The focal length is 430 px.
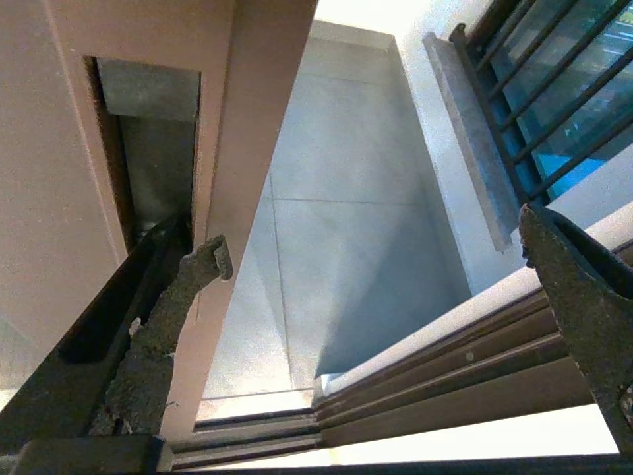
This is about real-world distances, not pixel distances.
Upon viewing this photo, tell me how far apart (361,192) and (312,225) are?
28.4cm

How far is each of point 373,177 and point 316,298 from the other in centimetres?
61.7

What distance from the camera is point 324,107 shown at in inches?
73.28

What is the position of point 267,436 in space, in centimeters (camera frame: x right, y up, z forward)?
(-13.5, -54.8, 116.0)

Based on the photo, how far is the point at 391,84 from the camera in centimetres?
209.2

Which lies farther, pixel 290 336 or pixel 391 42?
pixel 391 42

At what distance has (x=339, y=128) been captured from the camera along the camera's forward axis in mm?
1833

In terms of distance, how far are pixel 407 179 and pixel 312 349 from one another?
878 mm

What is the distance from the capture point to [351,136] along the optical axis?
72.27 inches

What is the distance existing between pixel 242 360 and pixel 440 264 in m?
0.866

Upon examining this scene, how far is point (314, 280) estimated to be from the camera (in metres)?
1.460

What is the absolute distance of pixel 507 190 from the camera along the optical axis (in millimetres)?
1553

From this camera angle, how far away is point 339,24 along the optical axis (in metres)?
2.188

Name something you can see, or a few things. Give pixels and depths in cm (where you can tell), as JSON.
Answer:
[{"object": "tiled balcony floor", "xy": [341, 198], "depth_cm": 165.9}, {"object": "ribbed brown jamb", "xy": [466, 370]}]

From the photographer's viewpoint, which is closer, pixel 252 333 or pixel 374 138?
pixel 252 333

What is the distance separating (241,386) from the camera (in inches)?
47.98

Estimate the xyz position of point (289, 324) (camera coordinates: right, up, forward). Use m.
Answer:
(-0.085, -0.280, 1.353)
